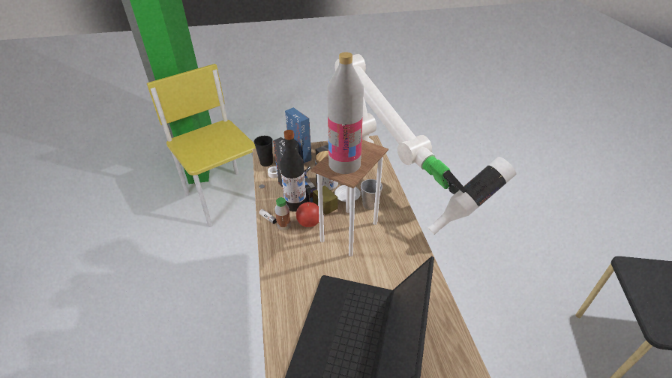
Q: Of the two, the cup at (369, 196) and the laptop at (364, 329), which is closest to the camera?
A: The laptop
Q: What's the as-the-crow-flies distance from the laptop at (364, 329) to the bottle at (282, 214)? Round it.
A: 0.4 meters
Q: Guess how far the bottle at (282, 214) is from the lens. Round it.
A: 1.3 meters
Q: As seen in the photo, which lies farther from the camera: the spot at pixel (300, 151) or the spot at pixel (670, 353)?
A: The spot at pixel (670, 353)
